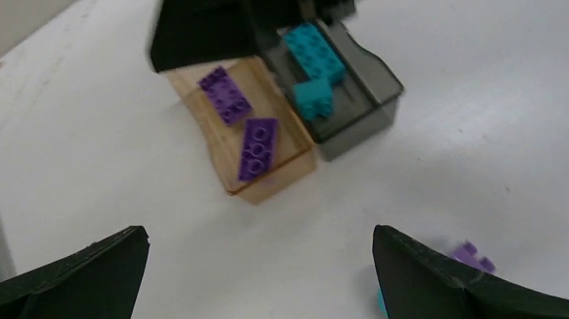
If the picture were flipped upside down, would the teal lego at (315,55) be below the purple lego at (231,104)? yes
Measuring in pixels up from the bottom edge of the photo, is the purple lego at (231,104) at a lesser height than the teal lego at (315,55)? yes
